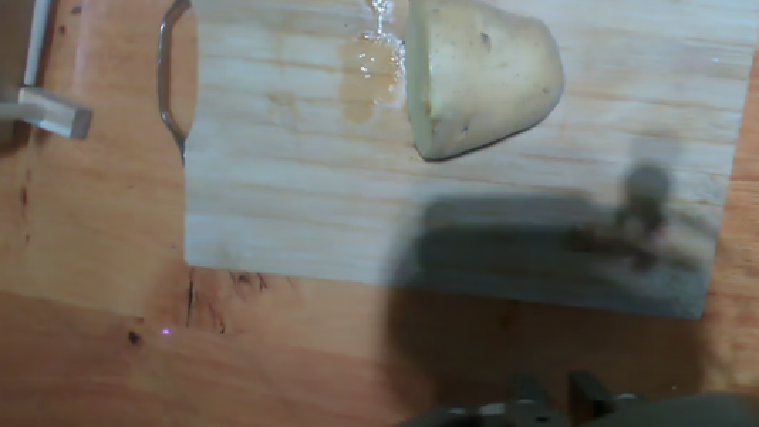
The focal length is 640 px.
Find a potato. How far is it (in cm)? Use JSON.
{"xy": [482, 51], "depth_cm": 32.5}
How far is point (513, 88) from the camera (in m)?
0.334
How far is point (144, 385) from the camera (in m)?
0.453
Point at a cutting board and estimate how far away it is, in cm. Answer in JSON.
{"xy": [567, 217], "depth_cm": 40.2}
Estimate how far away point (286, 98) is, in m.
0.389
